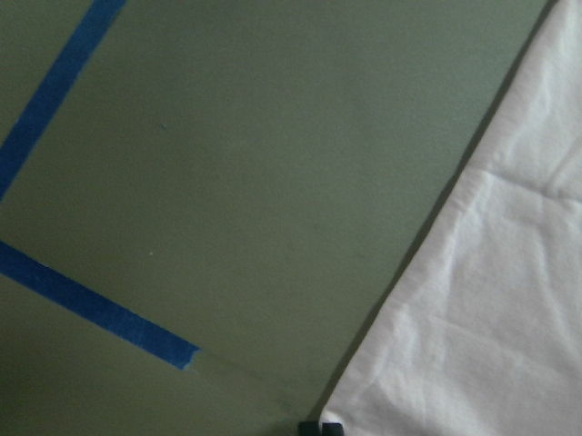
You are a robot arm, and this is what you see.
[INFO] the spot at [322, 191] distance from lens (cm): 16
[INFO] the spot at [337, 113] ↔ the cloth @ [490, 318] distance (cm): 10
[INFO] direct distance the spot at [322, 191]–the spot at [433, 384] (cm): 9
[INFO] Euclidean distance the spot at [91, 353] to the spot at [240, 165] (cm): 9
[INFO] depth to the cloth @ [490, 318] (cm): 16
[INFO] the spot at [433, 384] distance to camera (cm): 16
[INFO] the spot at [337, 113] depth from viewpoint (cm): 16
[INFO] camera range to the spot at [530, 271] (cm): 17
